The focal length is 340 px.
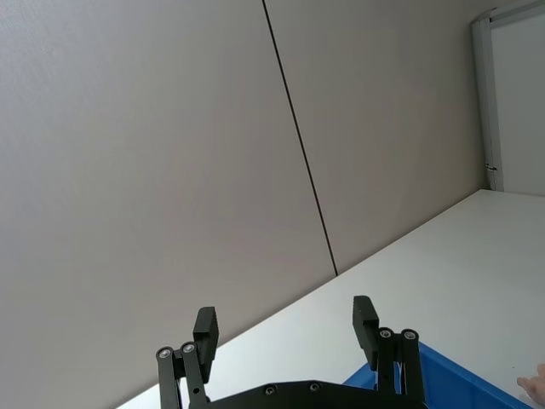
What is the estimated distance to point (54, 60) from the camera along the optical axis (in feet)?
1.22

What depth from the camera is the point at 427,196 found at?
68.4cm

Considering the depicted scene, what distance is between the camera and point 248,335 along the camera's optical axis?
51.0 centimetres

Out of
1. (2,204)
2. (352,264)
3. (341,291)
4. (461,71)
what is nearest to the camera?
(2,204)

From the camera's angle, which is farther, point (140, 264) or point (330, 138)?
point (330, 138)

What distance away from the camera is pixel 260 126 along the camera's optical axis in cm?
49.8

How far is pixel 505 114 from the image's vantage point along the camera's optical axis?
0.66m

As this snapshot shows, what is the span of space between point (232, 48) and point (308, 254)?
0.34 m

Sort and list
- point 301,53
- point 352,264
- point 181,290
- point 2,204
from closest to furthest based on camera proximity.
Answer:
point 2,204
point 181,290
point 301,53
point 352,264

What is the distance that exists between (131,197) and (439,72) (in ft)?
1.98

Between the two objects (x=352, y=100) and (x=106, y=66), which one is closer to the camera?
(x=106, y=66)

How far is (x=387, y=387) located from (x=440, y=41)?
0.68 meters

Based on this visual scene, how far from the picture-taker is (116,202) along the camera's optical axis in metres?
0.42

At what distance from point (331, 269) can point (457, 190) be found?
35.5cm

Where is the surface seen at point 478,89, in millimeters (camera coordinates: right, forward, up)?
(429, 699, 232)

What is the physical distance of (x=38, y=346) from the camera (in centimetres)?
40.2

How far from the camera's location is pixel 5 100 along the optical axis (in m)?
0.36

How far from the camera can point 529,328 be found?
0.39 meters

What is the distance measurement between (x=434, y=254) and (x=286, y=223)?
26.6 cm

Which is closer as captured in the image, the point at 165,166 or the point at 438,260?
the point at 165,166

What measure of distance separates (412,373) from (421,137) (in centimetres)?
59.2

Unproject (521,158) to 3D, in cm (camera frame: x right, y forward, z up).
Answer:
(49.4, 66.2, 8.1)

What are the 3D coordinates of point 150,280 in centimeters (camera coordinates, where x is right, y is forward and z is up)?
(-16.8, 45.4, -11.0)
